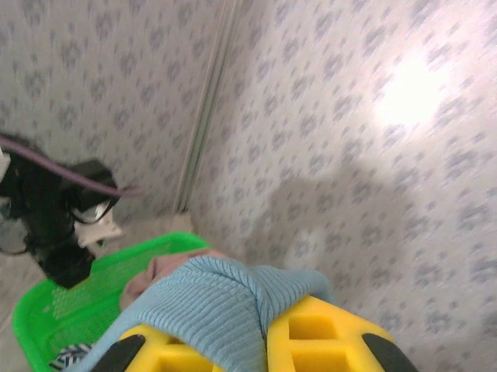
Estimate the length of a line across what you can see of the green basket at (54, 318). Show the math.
Actual size ~ 35.0 cm
Edges: (19, 344), (185, 233)
Size in pixels = sqrt((185 - 19)**2 + (344 - 233)**2) = 200 px
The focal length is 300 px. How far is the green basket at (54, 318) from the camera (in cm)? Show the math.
Depth = focal length * actual size / size in pixels = 300 * 35.0 / 200 = 52.5 cm
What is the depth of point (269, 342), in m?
0.061
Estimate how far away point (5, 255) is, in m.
0.639
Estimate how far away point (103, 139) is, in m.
0.713
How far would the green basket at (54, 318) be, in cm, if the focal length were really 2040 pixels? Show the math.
Depth = focal length * actual size / size in pixels = 2040 * 35.0 / 200 = 357.0 cm
